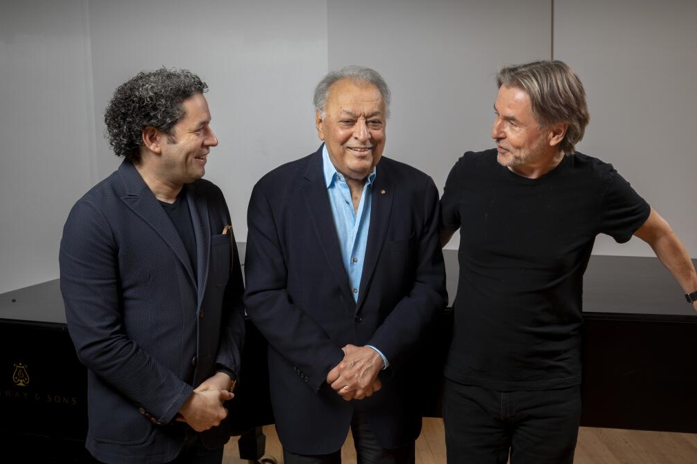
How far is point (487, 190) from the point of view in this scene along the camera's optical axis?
1.87 metres

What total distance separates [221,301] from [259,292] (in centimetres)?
9

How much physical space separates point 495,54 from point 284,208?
2907 millimetres

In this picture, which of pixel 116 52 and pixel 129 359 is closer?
pixel 129 359

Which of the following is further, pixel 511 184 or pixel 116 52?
pixel 116 52

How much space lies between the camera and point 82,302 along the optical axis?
5.46ft

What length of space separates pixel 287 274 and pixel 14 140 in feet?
10.1

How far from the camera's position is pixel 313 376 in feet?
6.05

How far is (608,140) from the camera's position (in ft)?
14.5

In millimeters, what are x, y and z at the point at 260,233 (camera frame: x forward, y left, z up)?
(1905, 215, -3)

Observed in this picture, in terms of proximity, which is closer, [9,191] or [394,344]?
[394,344]

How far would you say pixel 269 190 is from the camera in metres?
1.93

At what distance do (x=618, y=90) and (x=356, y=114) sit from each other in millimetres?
2999

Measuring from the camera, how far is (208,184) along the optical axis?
1951 millimetres

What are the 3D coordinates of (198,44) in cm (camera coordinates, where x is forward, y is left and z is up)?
(459, 88, 109)

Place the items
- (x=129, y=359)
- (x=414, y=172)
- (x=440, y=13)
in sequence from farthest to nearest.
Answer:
(x=440, y=13), (x=414, y=172), (x=129, y=359)

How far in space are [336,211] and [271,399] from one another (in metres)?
0.56

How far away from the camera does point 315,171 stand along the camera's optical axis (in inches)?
75.9

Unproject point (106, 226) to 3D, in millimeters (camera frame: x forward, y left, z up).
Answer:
(1676, 517, 11)

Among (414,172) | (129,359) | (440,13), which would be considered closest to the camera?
(129,359)

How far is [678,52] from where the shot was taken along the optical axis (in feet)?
14.2

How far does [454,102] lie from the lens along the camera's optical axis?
14.8ft

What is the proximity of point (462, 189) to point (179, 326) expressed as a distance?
29.5 inches
